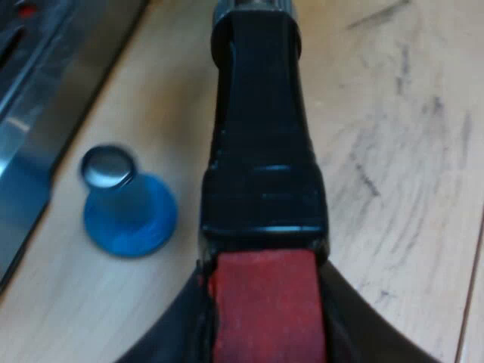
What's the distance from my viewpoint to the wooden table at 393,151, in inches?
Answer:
Roughly 11.6 inches from the viewpoint.
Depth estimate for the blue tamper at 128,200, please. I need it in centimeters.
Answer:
That's 21.2 centimeters.
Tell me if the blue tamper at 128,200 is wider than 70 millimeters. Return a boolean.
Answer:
False
